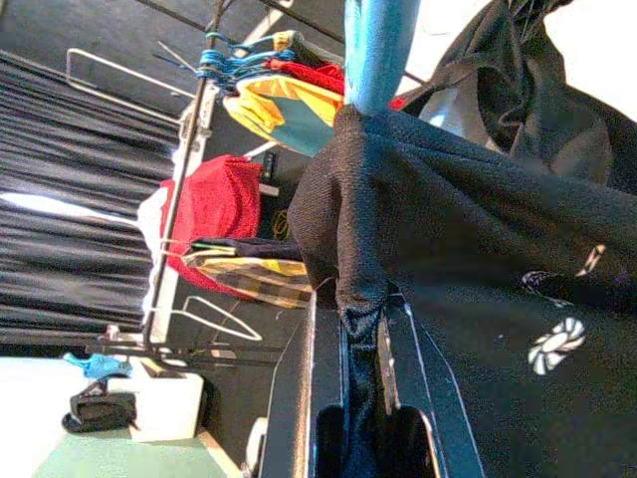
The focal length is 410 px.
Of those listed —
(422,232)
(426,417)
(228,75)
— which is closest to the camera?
(426,417)

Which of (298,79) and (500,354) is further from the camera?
(298,79)

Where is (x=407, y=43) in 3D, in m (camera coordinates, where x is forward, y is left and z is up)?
(0.070, -0.016, 0.034)

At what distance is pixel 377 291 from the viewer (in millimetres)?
81

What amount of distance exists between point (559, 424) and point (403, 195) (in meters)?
0.082

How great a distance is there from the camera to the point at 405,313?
81mm

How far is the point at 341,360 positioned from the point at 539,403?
77 millimetres

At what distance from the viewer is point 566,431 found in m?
0.112

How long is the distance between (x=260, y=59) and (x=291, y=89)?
0.103 metres

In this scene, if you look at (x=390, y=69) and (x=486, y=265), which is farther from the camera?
(x=486, y=265)

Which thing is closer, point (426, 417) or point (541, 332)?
point (426, 417)

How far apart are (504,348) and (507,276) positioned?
0.022 meters

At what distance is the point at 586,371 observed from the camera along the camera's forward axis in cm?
12.2

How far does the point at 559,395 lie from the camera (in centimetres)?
11.7

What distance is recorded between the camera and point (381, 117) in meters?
0.088

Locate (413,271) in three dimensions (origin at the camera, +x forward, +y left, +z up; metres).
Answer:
(0.111, -0.026, -0.009)

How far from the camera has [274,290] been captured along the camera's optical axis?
103.5 cm

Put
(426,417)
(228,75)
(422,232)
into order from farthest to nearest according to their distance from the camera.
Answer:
(228,75) → (422,232) → (426,417)

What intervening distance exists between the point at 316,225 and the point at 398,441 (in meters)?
0.047

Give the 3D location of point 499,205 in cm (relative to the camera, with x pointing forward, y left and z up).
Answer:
(11.5, -5.2, 0.9)

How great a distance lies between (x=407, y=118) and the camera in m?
0.094

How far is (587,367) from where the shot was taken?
0.403 ft

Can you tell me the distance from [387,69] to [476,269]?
0.069 m
